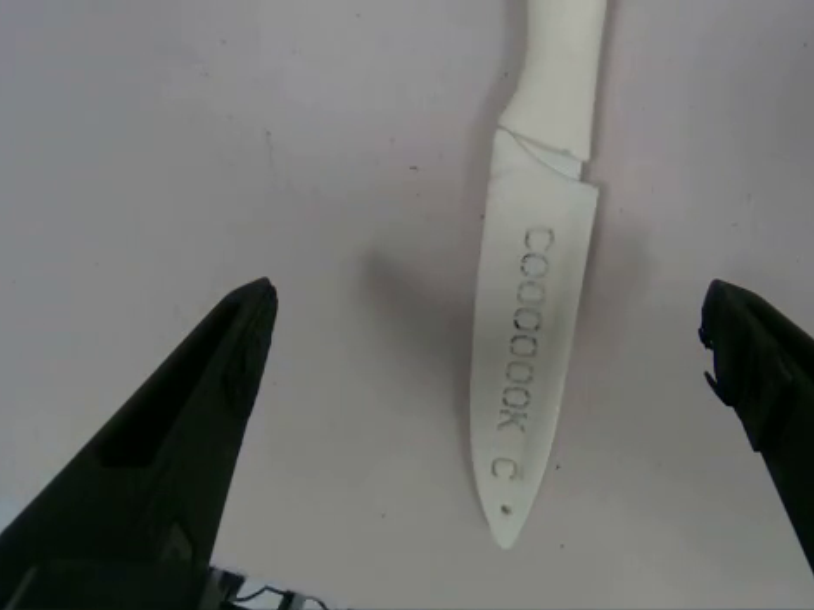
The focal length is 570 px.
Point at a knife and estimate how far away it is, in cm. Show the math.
Pixel: (540, 201)
Edge pixels: (479, 266), (583, 278)
Apparent size = sqrt((583 - 479)^2 + (278 - 266)^2) = 105 px
Actual size ≈ 2.8 cm
Distance = focal length * actual size / apparent size = 570 * 2.8 / 105 = 15.2 cm
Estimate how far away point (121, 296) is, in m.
0.175
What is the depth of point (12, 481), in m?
0.197
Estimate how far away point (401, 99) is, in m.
0.153
